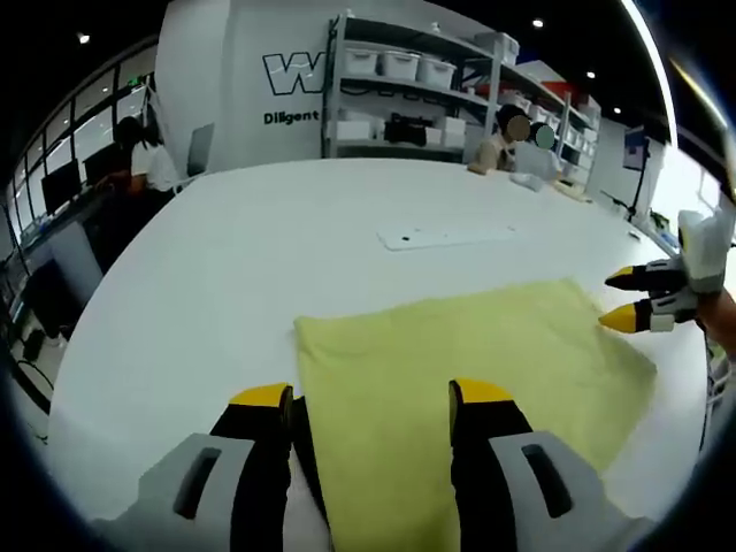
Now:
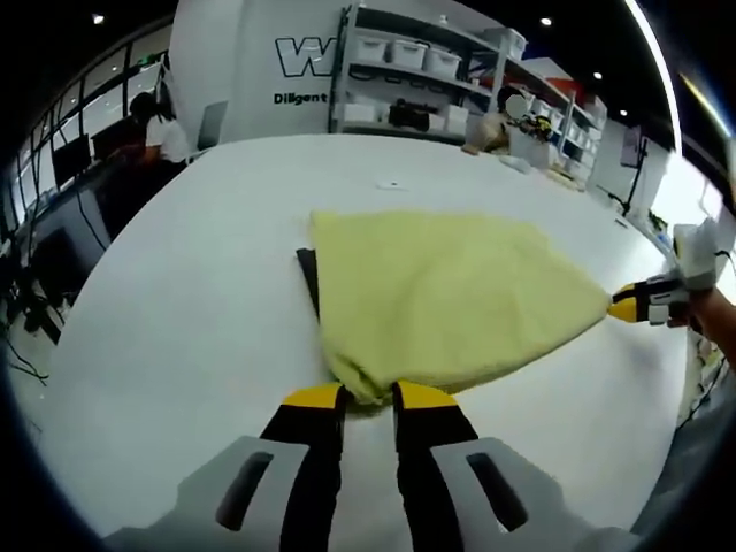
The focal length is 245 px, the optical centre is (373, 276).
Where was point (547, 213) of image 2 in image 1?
[576, 248]
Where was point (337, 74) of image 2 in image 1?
[328, 90]
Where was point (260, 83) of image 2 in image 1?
[249, 103]
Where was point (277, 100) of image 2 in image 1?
[267, 120]
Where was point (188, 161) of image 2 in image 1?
[175, 190]
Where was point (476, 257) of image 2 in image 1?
[527, 365]
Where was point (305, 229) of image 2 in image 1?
[287, 342]
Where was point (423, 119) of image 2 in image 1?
[420, 133]
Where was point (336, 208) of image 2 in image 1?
[330, 294]
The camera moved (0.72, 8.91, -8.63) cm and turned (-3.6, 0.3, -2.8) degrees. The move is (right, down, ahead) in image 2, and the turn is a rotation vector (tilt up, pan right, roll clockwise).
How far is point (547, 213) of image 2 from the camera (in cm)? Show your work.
Match in image 1: (576, 248)
Lens distortion: too large to triangulate
Estimated depth ≈ 45.7 cm
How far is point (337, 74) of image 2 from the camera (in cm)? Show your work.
Match in image 1: (328, 90)
Lens distortion: too large to triangulate
Estimated depth ≈ 177.2 cm
